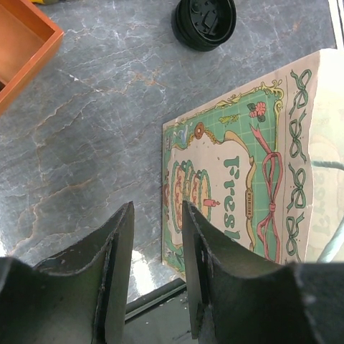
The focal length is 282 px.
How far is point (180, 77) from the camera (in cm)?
44.1
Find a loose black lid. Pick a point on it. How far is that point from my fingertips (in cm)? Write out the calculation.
Where the fingertips would meet: at (157, 207), depth ≈ 14.9 cm
Loose black lid: at (206, 21), depth ≈ 41.7 cm
Forward = object depth − fingertip depth = 41.7 − 14.9 = 26.8 cm
Right of the fingertips ≈ 7.0 cm
Down from the fingertips ≈ -24.6 cm
Straight-line distance = √(forward² + right² + down²) = √(26.8² + 7.0² + (-24.6)²) = 37.0 cm
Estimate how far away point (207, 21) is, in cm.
41.8
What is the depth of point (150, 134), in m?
0.416
